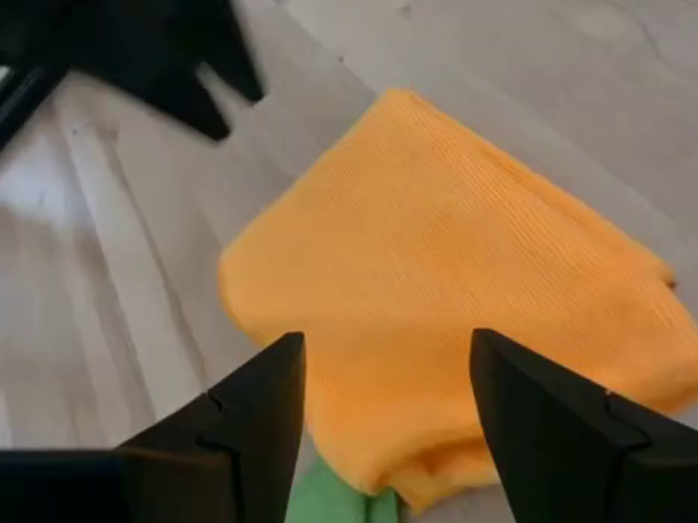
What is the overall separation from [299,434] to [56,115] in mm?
548

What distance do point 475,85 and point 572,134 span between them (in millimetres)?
63

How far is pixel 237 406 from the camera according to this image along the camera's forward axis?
69mm

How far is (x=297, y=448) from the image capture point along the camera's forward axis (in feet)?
0.307

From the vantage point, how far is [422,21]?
1.010ft

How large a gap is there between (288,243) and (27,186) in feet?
1.251

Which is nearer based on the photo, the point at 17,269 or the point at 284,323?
the point at 284,323

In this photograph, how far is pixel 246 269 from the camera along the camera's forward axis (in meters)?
0.270

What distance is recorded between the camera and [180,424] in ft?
0.211

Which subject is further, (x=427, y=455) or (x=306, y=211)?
(x=306, y=211)

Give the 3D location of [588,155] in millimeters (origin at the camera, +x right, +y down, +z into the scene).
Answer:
(112, -49, 231)

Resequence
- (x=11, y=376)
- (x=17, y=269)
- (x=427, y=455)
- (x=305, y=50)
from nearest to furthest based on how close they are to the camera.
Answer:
(x=427, y=455), (x=305, y=50), (x=11, y=376), (x=17, y=269)

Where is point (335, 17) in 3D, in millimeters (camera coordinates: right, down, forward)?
(-10, -173, 348)

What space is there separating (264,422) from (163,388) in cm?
27.3

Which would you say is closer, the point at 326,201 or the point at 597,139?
the point at 597,139

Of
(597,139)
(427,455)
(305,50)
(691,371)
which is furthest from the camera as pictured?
(305,50)

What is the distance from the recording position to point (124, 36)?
0.172 meters

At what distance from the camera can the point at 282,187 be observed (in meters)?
0.320

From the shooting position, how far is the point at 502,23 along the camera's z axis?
27.8 centimetres

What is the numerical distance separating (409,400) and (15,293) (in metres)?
0.405

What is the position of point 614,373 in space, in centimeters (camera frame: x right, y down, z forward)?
(9.5, 4.0, 17.5)

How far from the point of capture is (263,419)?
0.069 meters

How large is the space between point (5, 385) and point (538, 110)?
45.1 centimetres
